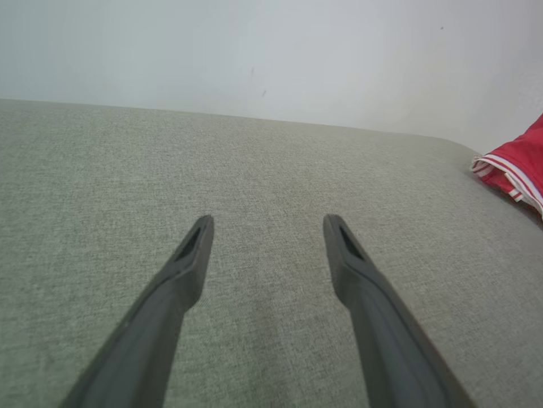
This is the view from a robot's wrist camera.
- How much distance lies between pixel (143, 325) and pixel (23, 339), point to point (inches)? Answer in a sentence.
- That's roughly 3.0 in.
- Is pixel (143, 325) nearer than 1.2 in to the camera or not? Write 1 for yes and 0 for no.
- 0
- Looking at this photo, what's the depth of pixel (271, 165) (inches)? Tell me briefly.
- 10.0 in or so.
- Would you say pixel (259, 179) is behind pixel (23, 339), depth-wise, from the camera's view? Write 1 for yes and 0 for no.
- 1
